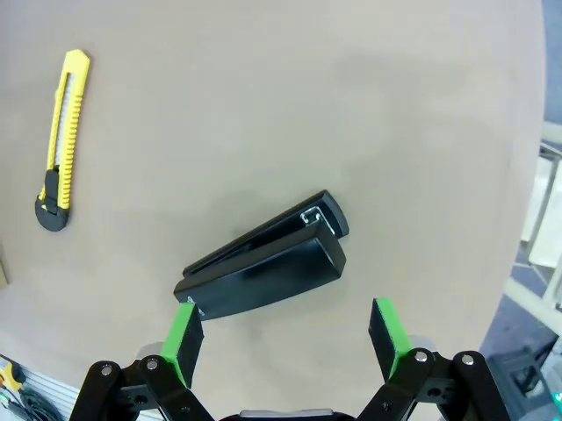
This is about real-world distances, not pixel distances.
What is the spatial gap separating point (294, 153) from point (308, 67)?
0.179 ft

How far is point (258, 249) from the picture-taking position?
0.178m

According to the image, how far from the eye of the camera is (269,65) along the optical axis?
0.179m

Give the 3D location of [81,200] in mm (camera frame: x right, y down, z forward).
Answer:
(-158, -13, 217)

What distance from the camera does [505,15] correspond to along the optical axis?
0.151 metres

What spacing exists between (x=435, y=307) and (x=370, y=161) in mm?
131

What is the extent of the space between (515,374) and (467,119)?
1848mm

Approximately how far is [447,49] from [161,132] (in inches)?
7.74

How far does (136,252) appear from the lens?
0.228 metres

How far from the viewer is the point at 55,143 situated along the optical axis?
7.81 inches

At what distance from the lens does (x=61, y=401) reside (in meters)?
0.540

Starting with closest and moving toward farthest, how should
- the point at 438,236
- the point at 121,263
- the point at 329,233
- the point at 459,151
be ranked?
the point at 329,233, the point at 459,151, the point at 438,236, the point at 121,263

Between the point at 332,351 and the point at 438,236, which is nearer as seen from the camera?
the point at 438,236

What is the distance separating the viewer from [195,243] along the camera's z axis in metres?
0.222

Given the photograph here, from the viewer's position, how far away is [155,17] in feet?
0.559

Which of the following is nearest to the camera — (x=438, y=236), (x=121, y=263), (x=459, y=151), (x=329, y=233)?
(x=329, y=233)

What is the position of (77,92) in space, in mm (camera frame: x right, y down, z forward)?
(-145, -88, 181)

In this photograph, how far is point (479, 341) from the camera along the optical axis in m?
0.242

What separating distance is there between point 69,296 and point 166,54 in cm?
23.3

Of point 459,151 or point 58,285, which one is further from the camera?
point 58,285

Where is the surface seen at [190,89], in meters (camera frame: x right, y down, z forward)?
(-0.058, -0.081, 0.186)

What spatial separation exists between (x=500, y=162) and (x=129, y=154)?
10.33 inches

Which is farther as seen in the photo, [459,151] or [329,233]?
[459,151]
